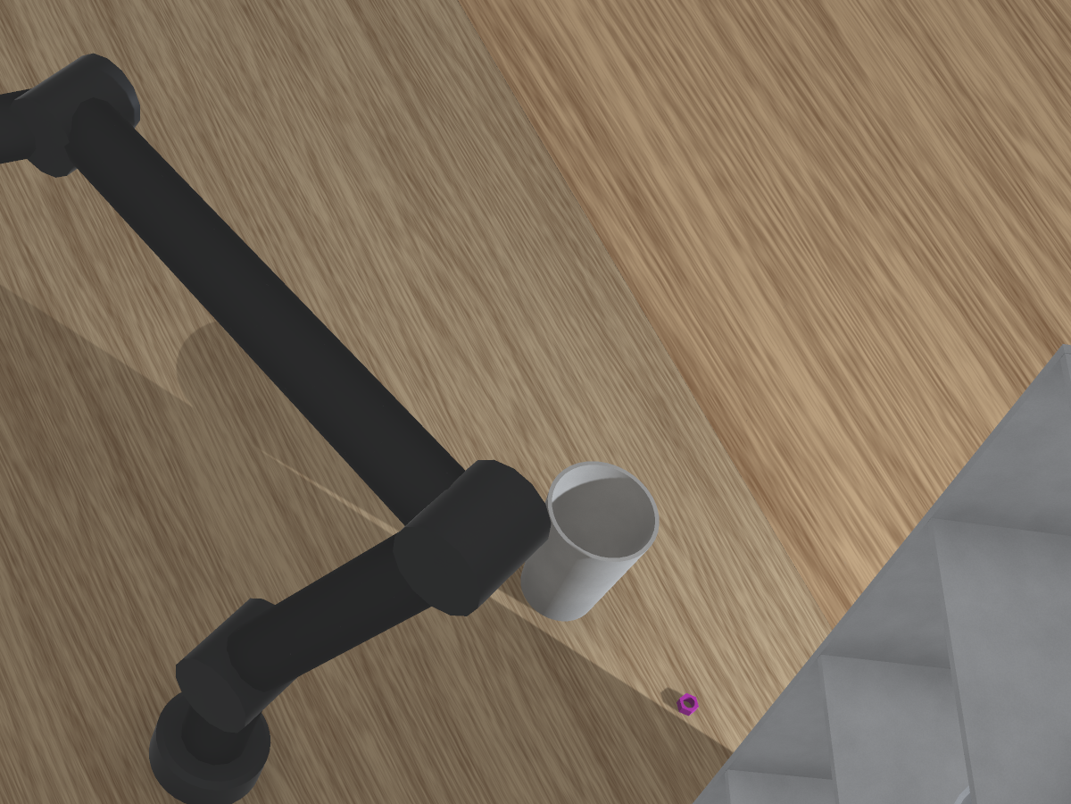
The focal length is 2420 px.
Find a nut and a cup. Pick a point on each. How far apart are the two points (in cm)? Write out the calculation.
Nut: pixel (689, 699), depth ≈ 169.9 cm
Cup: pixel (597, 526), depth ≈ 170.7 cm
Gap across the image ≈ 13.7 cm
Depth gap = 170.7 − 169.9 = 0.8 cm
Distance = √(gap across the image² + depth gap²) = √(13.7² + 0.8²) = 13.7 cm
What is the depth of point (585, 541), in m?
1.72
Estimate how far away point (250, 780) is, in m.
1.53
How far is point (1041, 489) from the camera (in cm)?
124.2
